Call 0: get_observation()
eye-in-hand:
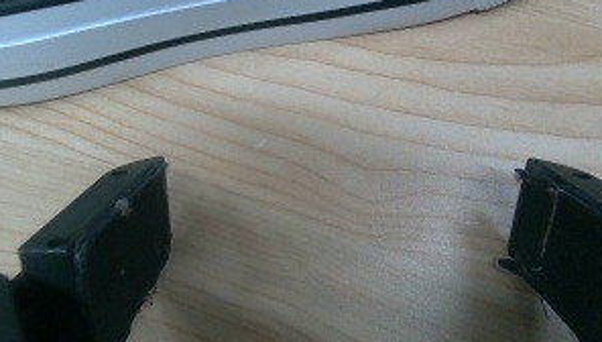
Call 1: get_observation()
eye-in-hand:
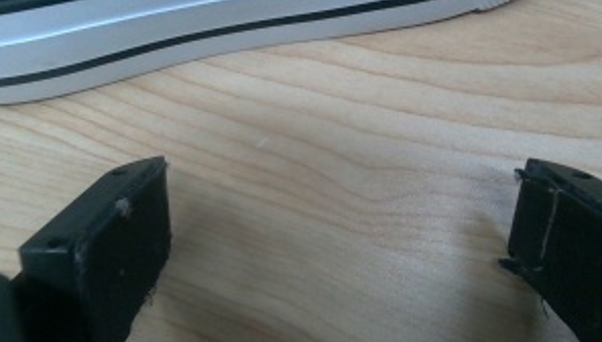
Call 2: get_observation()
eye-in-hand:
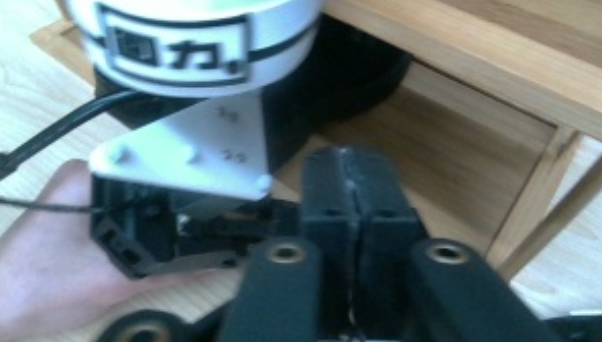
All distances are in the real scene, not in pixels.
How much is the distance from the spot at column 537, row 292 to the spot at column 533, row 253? about 7.9 cm
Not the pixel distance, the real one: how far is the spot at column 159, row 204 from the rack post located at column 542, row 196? about 27.0 cm
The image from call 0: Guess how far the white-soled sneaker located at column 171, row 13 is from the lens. about 10.6 cm
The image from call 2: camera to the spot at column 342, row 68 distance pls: about 33.5 cm
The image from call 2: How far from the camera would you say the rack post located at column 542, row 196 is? about 32.5 cm
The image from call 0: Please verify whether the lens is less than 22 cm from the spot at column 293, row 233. yes
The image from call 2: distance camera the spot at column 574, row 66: about 13.4 cm
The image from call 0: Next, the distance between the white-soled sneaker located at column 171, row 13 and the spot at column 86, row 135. about 3.9 cm
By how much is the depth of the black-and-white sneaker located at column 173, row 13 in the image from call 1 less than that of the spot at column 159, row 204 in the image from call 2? 9.6 cm
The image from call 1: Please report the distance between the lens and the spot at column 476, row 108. about 12.0 cm
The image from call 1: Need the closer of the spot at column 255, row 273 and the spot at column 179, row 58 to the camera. the spot at column 255, row 273
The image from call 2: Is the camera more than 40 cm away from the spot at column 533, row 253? no
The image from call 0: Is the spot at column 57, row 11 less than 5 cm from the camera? no
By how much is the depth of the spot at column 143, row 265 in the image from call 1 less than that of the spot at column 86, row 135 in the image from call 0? 3.7 cm
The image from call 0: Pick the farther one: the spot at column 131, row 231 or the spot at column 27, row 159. the spot at column 27, row 159
